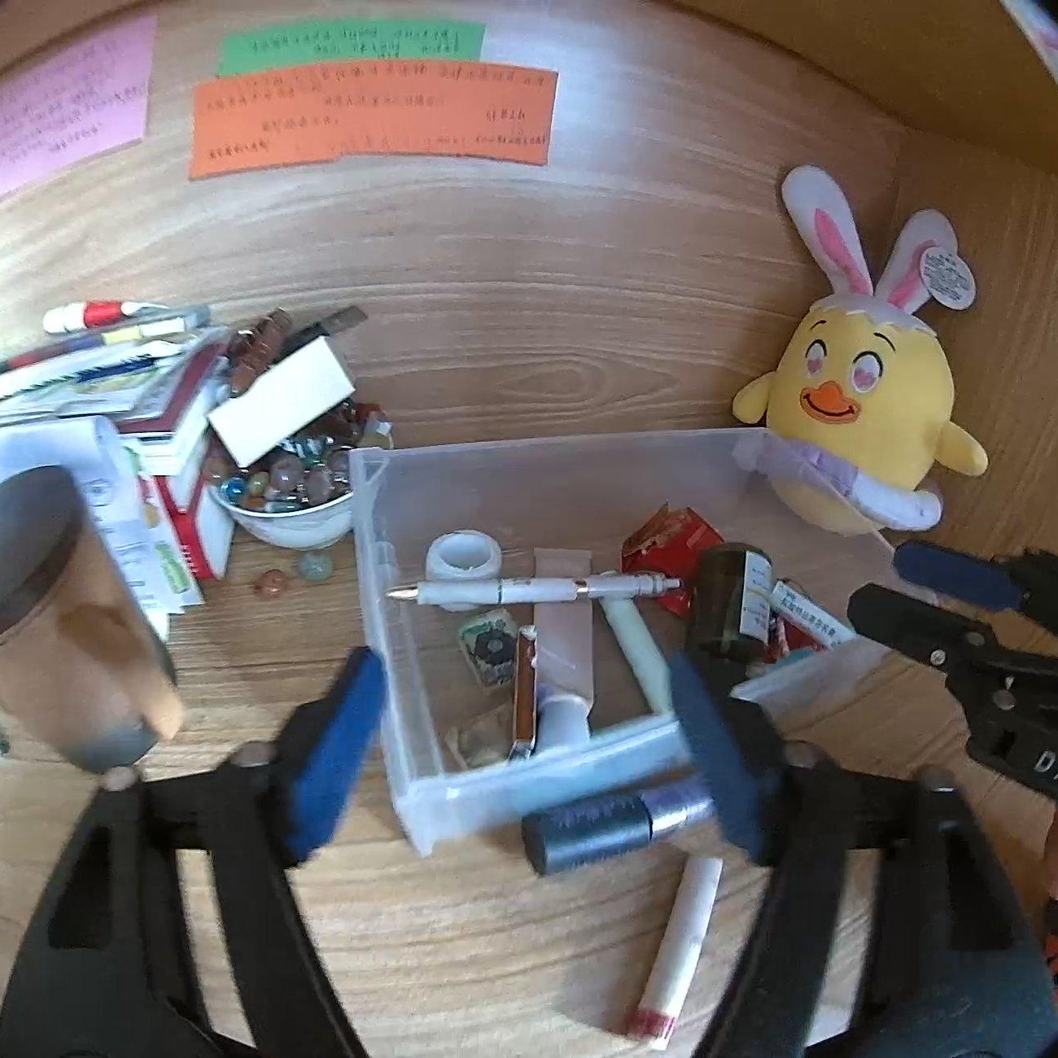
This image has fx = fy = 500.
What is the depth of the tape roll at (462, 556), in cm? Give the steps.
Actual size: about 3.7 cm
Edges: (426, 555), (501, 555)
Size in the image = 501 - 426 = 75 px
Depth = focal length * actual size / size in the image = 500 * 3.7 / 75 = 24.7 cm
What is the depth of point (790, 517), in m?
0.29
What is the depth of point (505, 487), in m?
0.26
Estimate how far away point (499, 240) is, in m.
0.27
